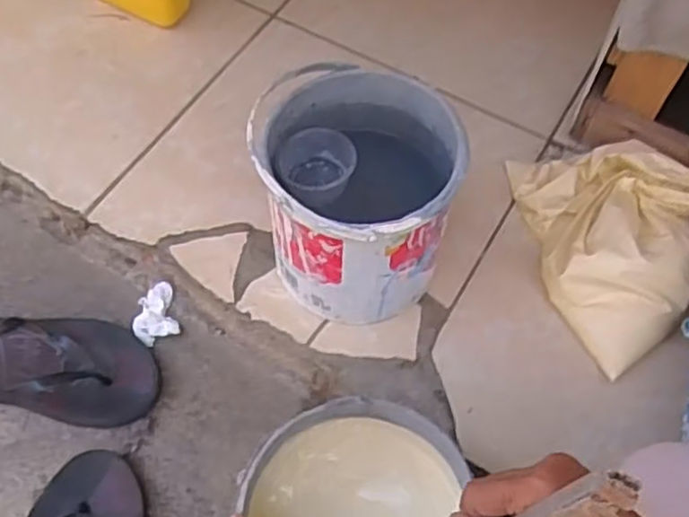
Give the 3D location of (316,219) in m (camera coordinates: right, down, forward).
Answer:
(-0.022, -0.031, 0.569)

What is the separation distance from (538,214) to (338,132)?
237mm

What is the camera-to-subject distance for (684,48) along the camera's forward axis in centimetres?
64.9

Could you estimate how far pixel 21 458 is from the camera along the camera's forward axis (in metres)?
0.704

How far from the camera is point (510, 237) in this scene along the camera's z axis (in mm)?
771

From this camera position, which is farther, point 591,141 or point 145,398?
point 591,141

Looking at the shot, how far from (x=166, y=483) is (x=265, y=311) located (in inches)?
7.54

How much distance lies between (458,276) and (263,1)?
0.490 meters

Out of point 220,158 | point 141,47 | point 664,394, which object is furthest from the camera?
point 141,47

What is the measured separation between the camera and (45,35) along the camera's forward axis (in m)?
0.904

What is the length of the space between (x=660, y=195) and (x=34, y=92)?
0.728m

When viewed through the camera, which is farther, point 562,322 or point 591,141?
point 591,141

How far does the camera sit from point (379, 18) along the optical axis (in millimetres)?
945

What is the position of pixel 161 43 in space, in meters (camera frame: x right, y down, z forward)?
(-0.233, -0.274, 0.913)

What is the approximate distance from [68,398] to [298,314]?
0.809 feet

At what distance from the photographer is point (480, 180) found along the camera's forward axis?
2.630ft

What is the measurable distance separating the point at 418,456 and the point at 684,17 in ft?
1.455

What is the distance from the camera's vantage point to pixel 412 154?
706 millimetres

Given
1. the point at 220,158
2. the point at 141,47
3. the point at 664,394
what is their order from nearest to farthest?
the point at 664,394 < the point at 220,158 < the point at 141,47

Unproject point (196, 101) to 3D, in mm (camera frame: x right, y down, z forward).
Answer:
(-180, -190, 872)

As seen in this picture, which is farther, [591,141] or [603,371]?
[591,141]

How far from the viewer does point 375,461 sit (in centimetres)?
58.6

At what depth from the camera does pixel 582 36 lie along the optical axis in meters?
0.888
